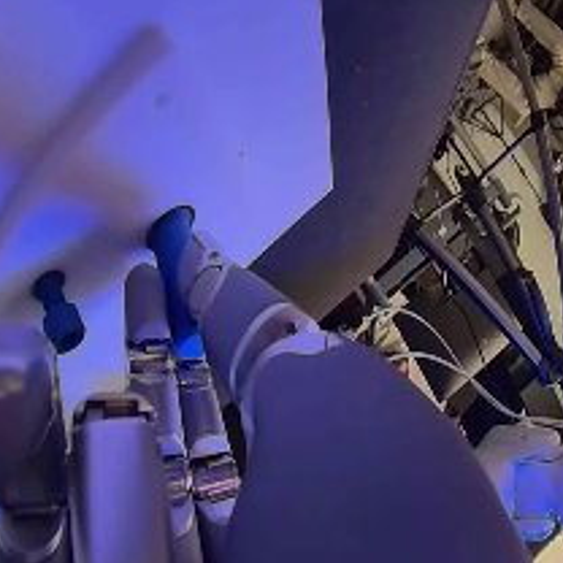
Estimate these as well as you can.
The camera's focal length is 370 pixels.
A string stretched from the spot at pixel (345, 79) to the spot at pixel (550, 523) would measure 45.2cm.
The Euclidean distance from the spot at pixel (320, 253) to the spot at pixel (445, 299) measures 132.2cm.
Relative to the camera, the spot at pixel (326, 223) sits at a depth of 29.6cm.
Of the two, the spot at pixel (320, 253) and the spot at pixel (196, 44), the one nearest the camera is the spot at pixel (196, 44).
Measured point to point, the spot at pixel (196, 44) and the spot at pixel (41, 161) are 5.0cm apart.
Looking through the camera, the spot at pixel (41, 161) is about 8.7cm away.
